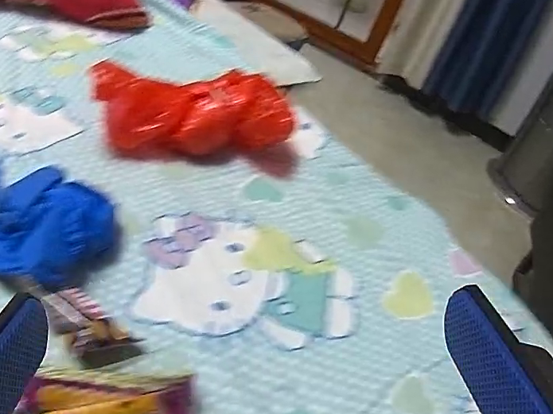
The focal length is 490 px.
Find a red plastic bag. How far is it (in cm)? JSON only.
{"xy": [242, 110], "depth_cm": 32.2}
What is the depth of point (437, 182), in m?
1.625
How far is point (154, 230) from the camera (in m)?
0.262
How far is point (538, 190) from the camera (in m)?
1.639
